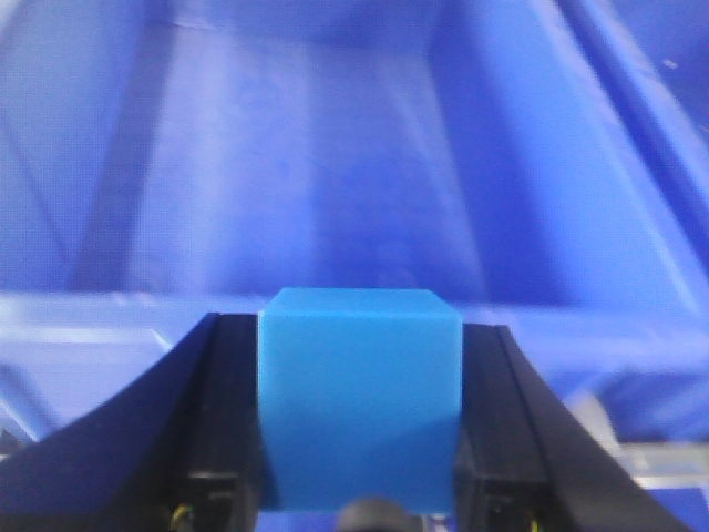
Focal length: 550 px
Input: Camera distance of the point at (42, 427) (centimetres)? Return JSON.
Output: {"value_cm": 27.1}
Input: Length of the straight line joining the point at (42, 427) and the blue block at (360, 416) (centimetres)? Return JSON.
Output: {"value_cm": 24.2}
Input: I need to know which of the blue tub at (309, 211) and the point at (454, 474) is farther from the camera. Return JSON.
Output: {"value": "blue tub at (309, 211)"}
